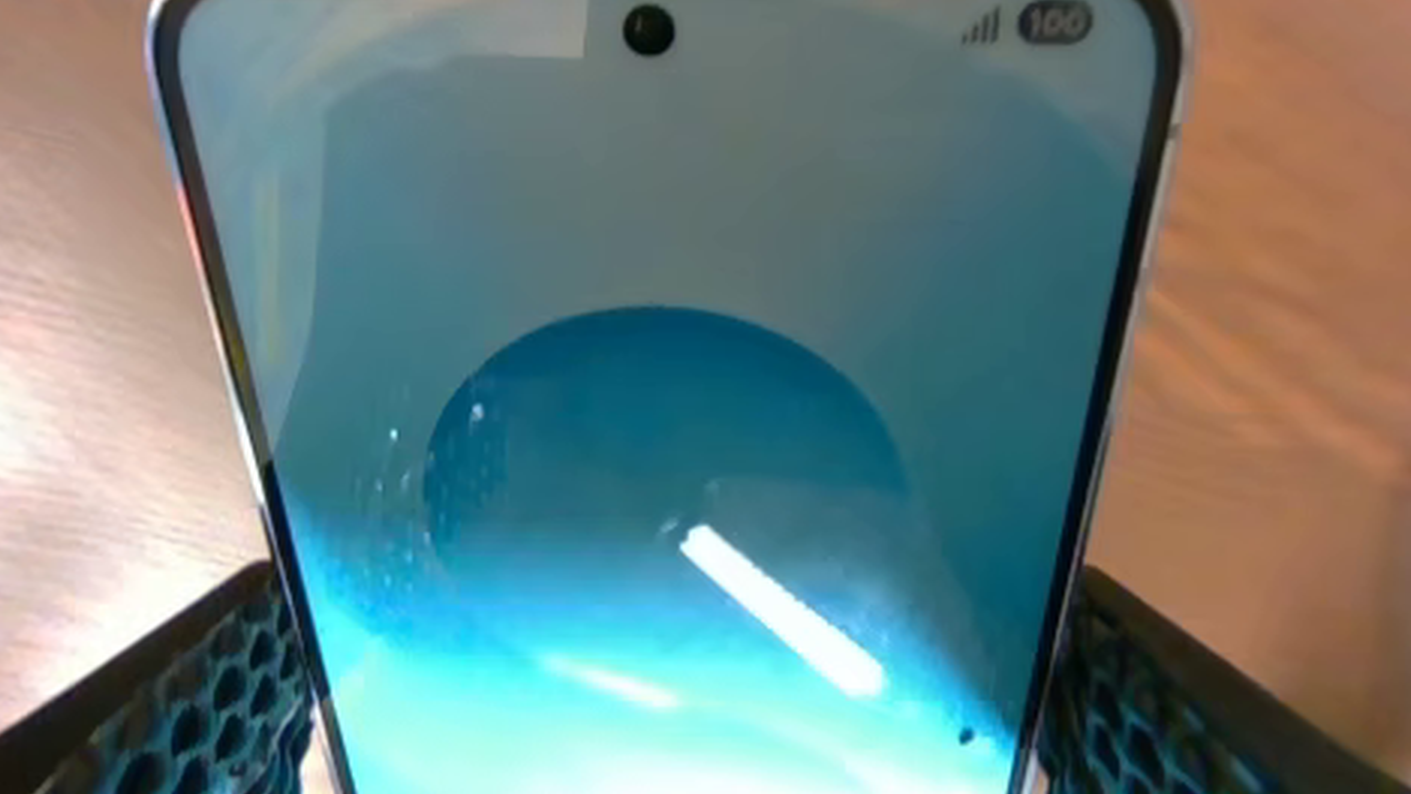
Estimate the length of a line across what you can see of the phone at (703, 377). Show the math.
Real span: about 6.9 cm
Edge pixels: (230, 377), (1117, 377)
Span in pixels = 1117 - 230 = 887 px
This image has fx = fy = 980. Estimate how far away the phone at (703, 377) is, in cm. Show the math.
Distance = focal length * real span / span in pixels = 980 * 6.9 / 887 = 7.6 cm
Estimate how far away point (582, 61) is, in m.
0.07
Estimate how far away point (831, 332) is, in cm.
7.3
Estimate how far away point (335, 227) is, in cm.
7.2
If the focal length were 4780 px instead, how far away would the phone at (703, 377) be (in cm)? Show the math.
Distance = focal length * real span / span in pixels = 4780 * 6.9 / 887 = 37.2 cm
